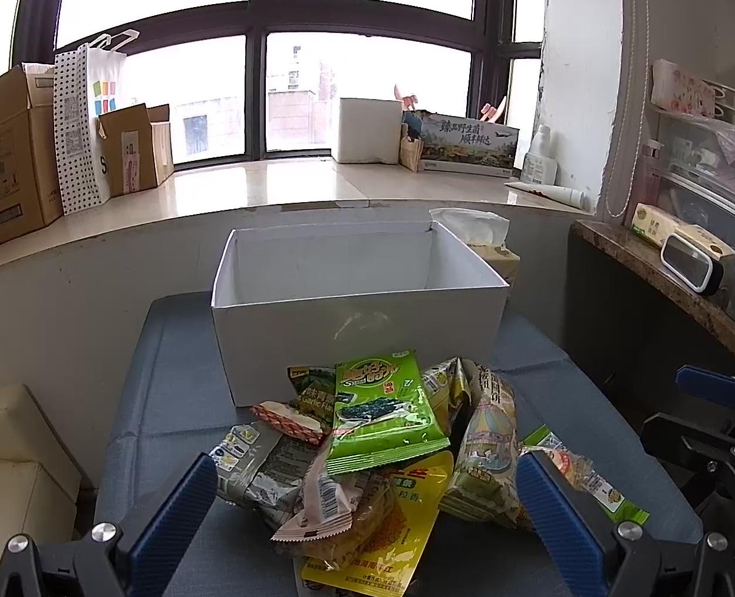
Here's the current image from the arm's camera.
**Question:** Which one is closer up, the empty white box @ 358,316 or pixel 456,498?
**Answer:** pixel 456,498

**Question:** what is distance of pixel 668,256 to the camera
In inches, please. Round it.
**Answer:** 20 in

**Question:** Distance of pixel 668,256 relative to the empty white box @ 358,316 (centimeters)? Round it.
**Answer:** 63 cm

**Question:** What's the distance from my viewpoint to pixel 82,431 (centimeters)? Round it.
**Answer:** 60 cm

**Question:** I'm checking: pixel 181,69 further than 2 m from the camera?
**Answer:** nope

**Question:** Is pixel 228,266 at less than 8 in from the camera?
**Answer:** nope

